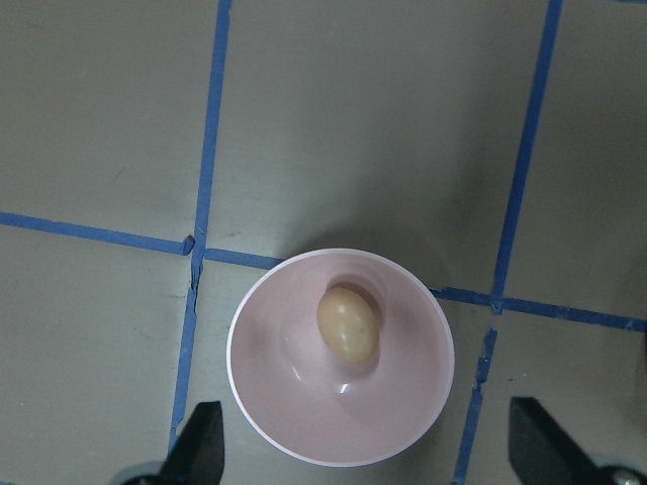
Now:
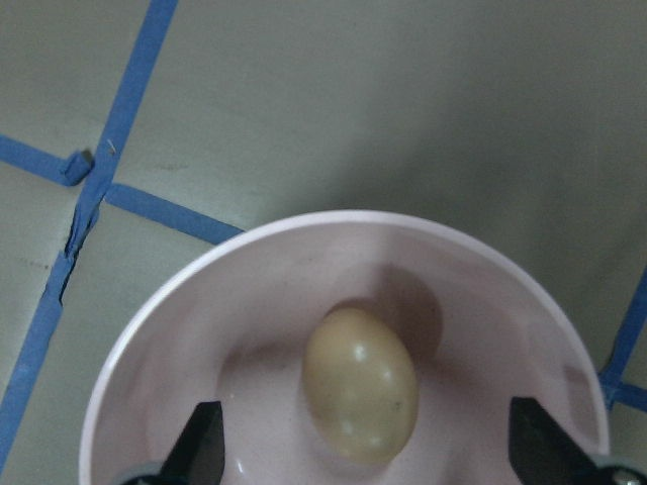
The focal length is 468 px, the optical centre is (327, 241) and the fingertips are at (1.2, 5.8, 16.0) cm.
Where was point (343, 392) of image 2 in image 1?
[338, 330]
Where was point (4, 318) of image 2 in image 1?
[170, 326]
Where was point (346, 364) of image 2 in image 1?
[337, 316]
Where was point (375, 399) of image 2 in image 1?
[353, 330]
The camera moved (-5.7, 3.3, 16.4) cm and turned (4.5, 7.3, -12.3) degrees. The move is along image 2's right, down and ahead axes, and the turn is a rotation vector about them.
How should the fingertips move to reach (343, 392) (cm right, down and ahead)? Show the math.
Match in image 1: (338, 330)
Lens distortion: small
Corrected for the turn = (338, 330) rotated by (-4.5, -7.3, 12.3) degrees = (254, 363)
Parallax in x = 254 − 343 = -89 px
Pixels from centre = 254 − 327 = -73 px
Depth = (focal length × move right − pixels from centre × move ahead) / parallax = (468 × (-5.7) − (-73) × 16.4) / (-89) = (-2667.6 − (-1197.2)) / (-89) = -1470.4 / (-89) = 16.5 cm
Right of the camera = (x − centre x) × depth / focal length = (343 − 327) × 16.5 / 468 = 0.6 cm
Down from the camera = (y − centre y) × depth / focal length = (392 − 241) × 16.5 / 468 = 5.3 cm
Offset = (right, down, depth) − fingertips = (0.6, 5.3, 16.5) − (1.2, 5.8, 16.0) = (-0.6, -0.5, 0.5) cm
Would closing now pinch that exact spot? maybe
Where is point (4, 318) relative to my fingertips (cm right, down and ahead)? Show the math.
Match in image 1: (170, 326)
Lens distortion: small
Corrected for the turn = (170, 326) rotated by (-4.5, -7.3, 12.3) degrees = (78, 325)
Parallax in x = 78 − 4 = 74 px
Pixels from centre = 78 − 327 = -249 px
Depth = (focal length × move right − pixels from centre × move ahead) / parallax = (468 × (-5.7) − (-249) × 16.4) / 74 = (-2667.6 − (-4083.6)) / 74 = 1416 / 74 = 19.1 cm
Right of the camera = (x − centre x) × depth / focal length = (4 − 327) × 19.1 / 468 = -13.2 cm
Down from the camera = (y − centre y) × depth / focal length = (318 − 241) × 19.1 / 468 = 3.1 cm
Offset = (right, down, depth) − fingertips = (-13.2, 3.1, 19.1) − (1.2, 5.8, 16.0) = (-14.4, -2.7, 3.1) cm
Would closing now pinch that exact spot? no
